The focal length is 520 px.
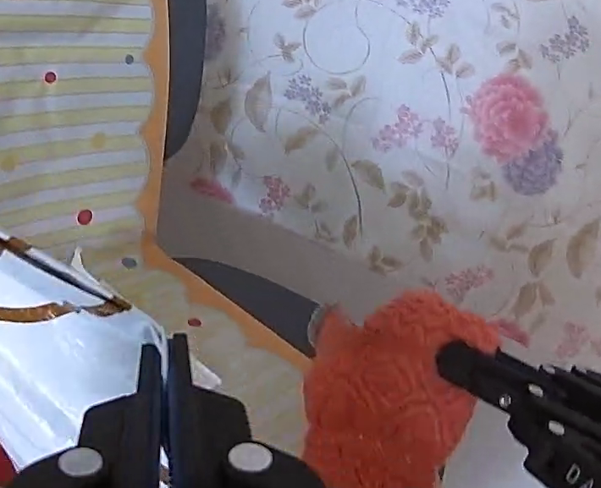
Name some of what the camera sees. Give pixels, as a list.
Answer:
- white paper bag (26, 340)

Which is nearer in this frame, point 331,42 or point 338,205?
point 331,42

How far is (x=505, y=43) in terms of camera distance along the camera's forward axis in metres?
0.594

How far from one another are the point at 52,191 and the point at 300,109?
1.319 feet

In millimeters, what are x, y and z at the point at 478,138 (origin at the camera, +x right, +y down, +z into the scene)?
(238, -132, 646)

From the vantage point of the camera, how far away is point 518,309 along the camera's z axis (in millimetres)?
695

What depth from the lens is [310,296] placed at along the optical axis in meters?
0.801

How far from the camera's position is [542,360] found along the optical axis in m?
0.705

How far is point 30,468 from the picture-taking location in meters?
0.068

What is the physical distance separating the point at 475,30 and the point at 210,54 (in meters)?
0.381

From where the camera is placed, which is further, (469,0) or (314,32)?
(314,32)

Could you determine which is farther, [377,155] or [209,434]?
[377,155]

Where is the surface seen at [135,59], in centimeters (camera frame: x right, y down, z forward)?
(-14.0, -16.5, 42.4)

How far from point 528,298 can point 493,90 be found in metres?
0.282

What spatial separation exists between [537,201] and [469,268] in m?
0.133

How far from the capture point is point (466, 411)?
0.736 feet

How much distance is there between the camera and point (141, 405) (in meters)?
0.089

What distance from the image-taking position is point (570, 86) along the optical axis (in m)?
0.584
